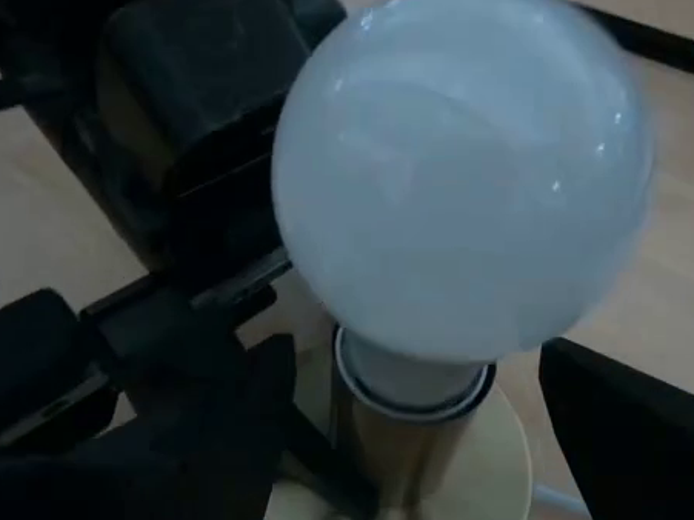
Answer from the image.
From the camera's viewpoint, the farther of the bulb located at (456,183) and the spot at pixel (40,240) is the spot at pixel (40,240).
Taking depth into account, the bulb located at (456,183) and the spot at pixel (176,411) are 5.0 centimetres apart.
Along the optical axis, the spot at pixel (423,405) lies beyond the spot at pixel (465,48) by 3.8 centimetres.
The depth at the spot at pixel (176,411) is 7.0 centimetres.
